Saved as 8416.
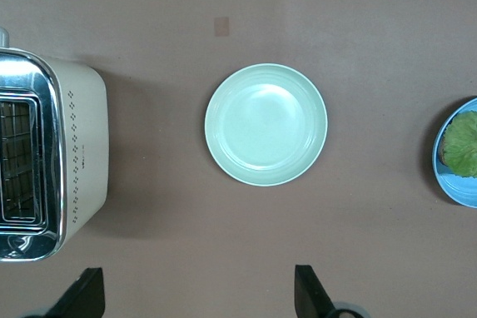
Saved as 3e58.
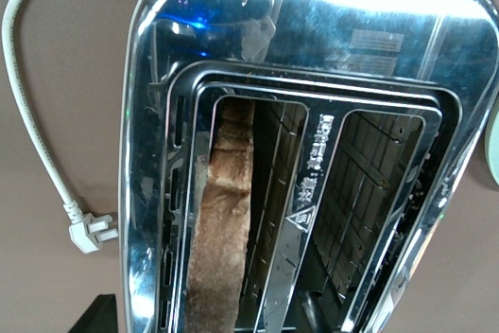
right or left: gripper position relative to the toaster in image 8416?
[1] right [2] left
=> [1]
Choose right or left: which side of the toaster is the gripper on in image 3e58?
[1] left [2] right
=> [1]
